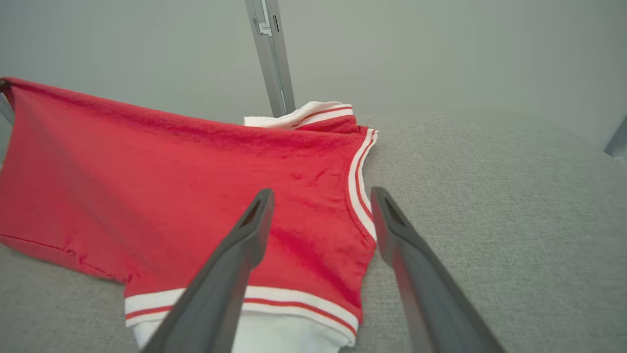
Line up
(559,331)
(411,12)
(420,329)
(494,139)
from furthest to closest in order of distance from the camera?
1. (411,12)
2. (494,139)
3. (559,331)
4. (420,329)

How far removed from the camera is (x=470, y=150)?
27.1 centimetres

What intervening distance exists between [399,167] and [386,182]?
0.031 meters

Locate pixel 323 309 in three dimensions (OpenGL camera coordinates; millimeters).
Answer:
(7, -85, -152)

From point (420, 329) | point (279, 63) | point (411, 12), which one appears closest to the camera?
point (420, 329)

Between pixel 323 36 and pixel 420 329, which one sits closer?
pixel 420 329

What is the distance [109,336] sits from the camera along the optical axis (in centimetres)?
15.6

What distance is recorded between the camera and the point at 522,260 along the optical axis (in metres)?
0.165

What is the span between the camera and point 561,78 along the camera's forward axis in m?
0.514

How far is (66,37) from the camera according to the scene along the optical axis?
1.924ft

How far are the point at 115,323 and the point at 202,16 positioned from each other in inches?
23.73

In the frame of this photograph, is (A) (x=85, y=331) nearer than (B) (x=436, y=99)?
Yes

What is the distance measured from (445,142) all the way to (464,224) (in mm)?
130

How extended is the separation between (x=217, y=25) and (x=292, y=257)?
0.578 metres

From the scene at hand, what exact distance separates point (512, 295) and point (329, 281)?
11.7 cm

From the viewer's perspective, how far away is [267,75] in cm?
60.0

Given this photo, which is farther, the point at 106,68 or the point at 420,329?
the point at 106,68

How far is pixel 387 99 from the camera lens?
0.604m

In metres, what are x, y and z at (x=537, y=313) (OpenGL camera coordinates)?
(0.137, -0.084, -0.139)

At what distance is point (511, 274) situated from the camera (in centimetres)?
15.8

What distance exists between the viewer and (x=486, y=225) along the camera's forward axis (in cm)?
18.9

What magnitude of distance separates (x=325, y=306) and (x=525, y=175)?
23.1 cm

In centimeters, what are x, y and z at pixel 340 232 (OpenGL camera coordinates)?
(2.3, -4.6, -19.5)
